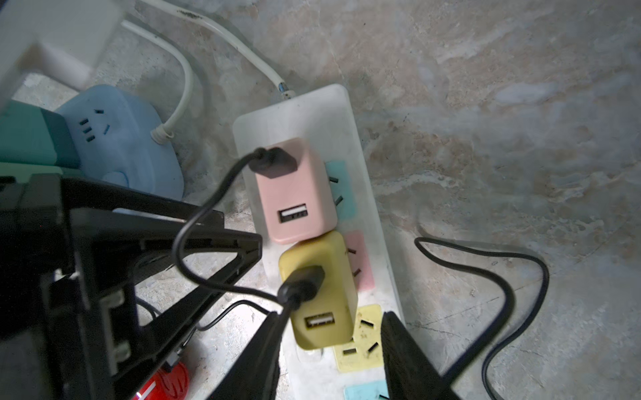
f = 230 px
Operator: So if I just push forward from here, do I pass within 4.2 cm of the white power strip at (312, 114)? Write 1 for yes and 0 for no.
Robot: 0
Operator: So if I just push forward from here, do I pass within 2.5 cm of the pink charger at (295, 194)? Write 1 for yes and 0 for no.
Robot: 0
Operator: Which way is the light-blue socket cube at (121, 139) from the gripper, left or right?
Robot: Left.
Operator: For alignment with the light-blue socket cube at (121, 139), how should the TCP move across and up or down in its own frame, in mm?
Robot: Left by 143 mm / up by 52 mm.
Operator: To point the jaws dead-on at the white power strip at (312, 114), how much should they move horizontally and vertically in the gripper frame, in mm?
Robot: Left by 9 mm / up by 69 mm.
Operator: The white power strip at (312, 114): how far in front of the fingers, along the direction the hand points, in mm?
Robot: Approximately 86 mm.
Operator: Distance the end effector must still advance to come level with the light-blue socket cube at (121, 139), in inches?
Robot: Approximately 3.6 in.
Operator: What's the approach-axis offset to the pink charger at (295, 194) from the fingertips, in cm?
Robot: Approximately 2.1 cm.
